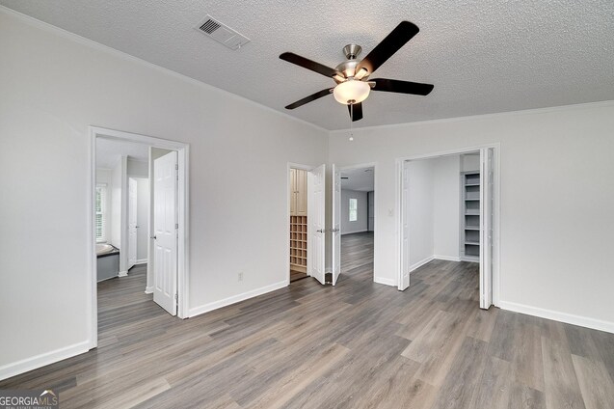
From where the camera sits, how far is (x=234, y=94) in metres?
3.45

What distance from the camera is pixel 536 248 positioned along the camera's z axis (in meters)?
3.41

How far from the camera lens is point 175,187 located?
10.3ft

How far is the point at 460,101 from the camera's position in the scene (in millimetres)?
3329

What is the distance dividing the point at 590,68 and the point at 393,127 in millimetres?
2349

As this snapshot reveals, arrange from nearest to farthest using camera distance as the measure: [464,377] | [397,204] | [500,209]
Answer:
1. [464,377]
2. [500,209]
3. [397,204]

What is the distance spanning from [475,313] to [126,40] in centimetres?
505

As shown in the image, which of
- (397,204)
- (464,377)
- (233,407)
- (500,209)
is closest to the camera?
(233,407)

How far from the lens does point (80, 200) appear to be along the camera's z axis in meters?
2.36

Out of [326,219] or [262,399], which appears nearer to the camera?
[262,399]

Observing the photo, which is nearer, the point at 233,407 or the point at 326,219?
the point at 233,407

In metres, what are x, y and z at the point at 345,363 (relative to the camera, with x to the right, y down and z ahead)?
(0.35, 1.45, 2.30)

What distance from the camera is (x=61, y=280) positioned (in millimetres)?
2260

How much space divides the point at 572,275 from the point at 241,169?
4.57 meters

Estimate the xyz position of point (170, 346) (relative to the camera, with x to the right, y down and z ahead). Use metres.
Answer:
(-1.38, 1.43, 2.53)

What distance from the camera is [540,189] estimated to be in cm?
339

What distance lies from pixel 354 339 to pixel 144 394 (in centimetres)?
192

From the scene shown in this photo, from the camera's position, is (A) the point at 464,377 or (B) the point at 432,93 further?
(B) the point at 432,93

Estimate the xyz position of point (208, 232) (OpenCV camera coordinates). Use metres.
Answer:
(-1.28, 0.37, 3.29)

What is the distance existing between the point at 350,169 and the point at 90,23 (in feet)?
13.1

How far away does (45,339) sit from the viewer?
86.1 inches

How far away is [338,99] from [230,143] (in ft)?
6.25

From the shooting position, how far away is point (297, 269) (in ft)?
18.1
